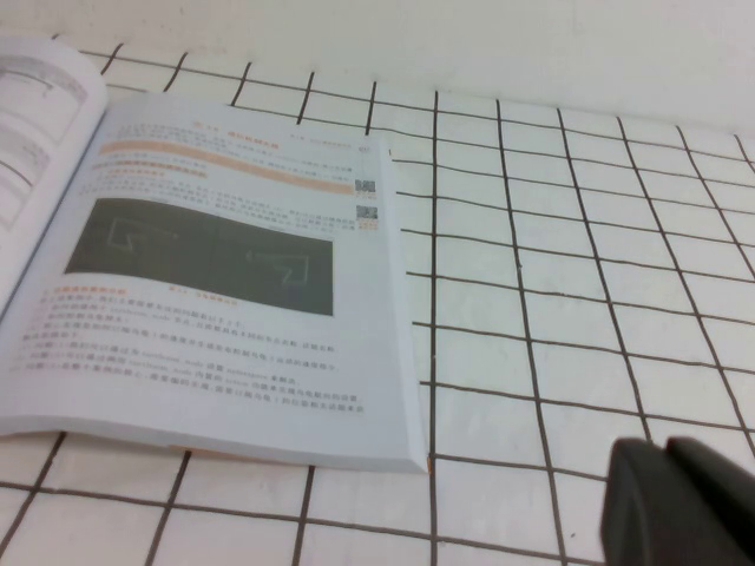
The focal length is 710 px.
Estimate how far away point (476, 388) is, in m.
0.33
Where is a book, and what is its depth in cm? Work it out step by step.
Location: (212, 296)
Edge pixels: (31, 260), (403, 297)
Size in the image = √((403 − 31)² + (297 − 260)²) = 374 px
Real size ≈ 17.7 cm
Depth = focal length × real size / size in the image = 710 × 17.7 / 374 = 33.6 cm
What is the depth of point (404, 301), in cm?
36.1
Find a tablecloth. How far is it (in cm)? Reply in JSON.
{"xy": [566, 296], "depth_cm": 39.1}
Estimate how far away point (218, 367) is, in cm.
29.4
